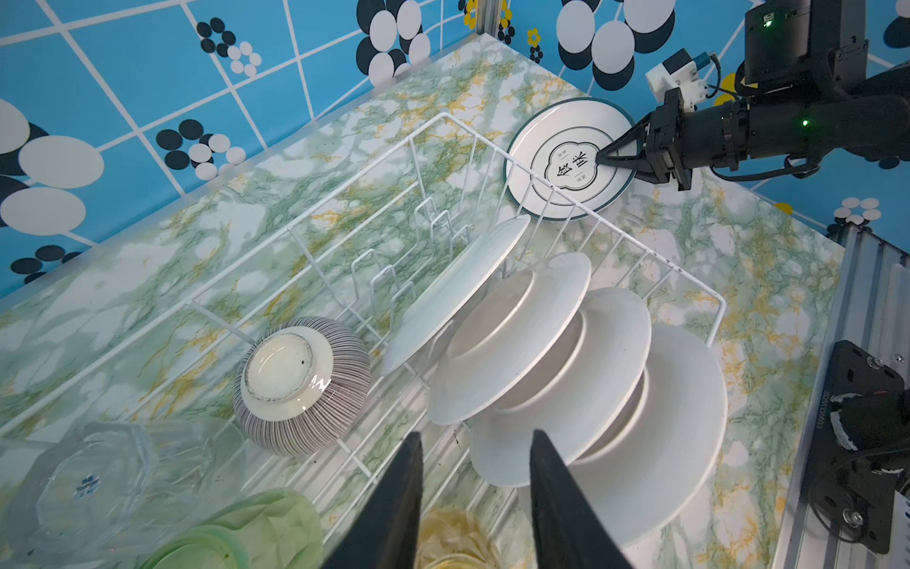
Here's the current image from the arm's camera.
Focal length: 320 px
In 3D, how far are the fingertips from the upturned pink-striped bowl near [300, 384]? 8.0 inches.
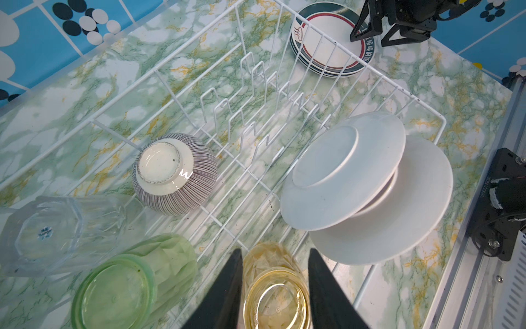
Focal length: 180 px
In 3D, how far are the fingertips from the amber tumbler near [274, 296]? 4.1 inches.
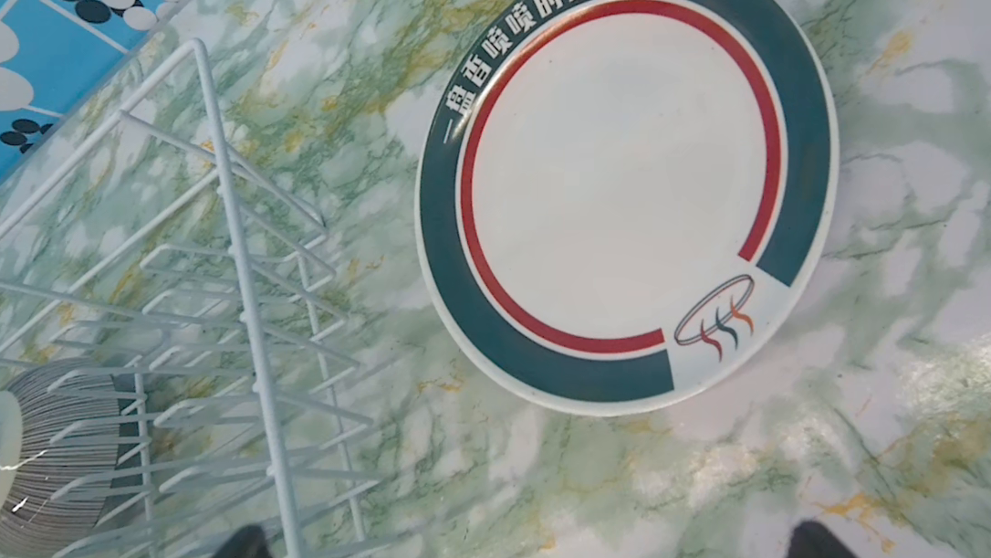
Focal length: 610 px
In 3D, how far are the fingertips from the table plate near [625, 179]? 7.4 inches.
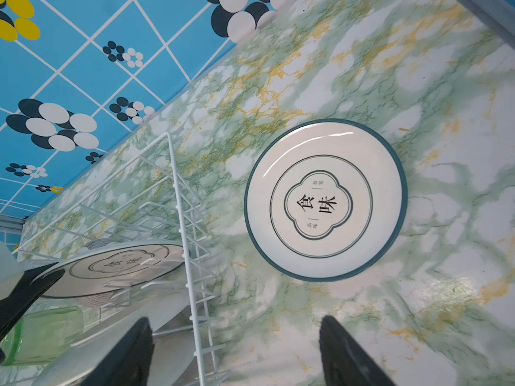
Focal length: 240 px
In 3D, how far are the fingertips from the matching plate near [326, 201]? 8.4 inches.
